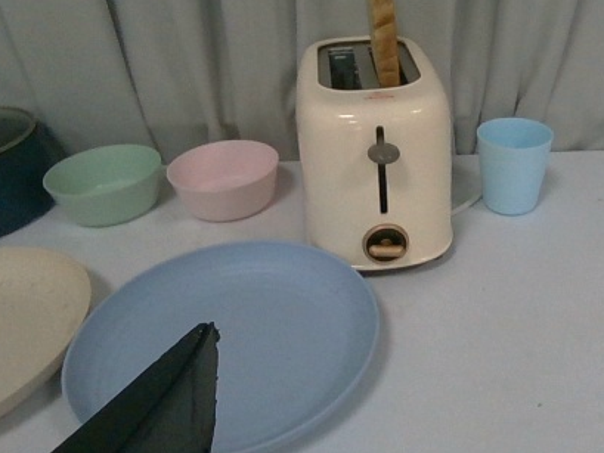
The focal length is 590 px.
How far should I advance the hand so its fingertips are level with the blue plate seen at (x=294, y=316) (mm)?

Approx. 296 mm.

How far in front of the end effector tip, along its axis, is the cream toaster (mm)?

Approx. 347 mm.

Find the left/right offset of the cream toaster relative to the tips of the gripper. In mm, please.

18 mm to the left.

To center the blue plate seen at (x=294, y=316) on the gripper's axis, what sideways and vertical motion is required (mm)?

85 mm to the left, 263 mm down.

